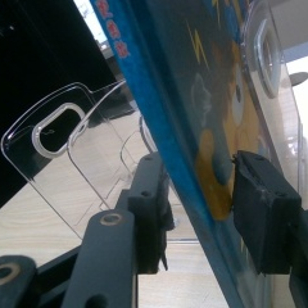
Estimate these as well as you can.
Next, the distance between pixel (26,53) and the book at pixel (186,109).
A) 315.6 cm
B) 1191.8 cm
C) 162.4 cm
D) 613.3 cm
C) 162.4 cm
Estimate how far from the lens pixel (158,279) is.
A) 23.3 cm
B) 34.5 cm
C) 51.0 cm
A) 23.3 cm
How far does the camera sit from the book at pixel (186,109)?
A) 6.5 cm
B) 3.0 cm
A) 6.5 cm
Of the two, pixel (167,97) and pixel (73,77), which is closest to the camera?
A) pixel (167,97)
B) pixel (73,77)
A) pixel (167,97)
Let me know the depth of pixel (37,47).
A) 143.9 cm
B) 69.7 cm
A) 143.9 cm
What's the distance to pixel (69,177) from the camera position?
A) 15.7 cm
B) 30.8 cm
B) 30.8 cm
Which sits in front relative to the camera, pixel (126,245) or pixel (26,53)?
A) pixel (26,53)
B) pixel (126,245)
B) pixel (126,245)
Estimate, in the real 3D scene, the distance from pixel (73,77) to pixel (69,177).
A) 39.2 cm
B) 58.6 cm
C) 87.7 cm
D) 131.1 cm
D) 131.1 cm
